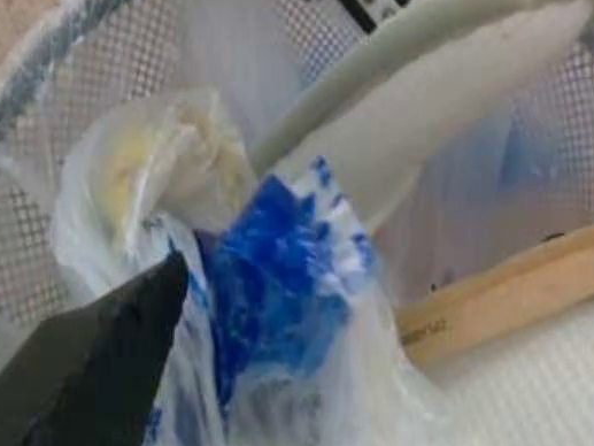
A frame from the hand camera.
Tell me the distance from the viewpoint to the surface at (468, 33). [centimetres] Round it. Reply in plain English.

The depth of the surface at (468, 33) is 13 cm.

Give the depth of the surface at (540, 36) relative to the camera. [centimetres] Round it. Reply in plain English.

The distance from the camera to the surface at (540, 36) is 14 cm.

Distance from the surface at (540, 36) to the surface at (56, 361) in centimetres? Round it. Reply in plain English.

The estimated distance from the surface at (540, 36) to the surface at (56, 361) is 12 cm.

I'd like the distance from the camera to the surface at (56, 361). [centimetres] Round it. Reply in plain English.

The surface at (56, 361) lies at roughly 9 cm from the camera.

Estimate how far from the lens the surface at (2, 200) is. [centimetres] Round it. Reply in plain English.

The depth of the surface at (2, 200) is 17 cm.

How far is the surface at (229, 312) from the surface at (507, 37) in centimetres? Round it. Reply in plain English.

The distance from the surface at (229, 312) to the surface at (507, 37) is 8 cm.

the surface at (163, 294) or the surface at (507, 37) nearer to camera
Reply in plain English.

Comparing how far the surface at (163, 294) and the surface at (507, 37) are from the camera, the nearer is the surface at (163, 294).

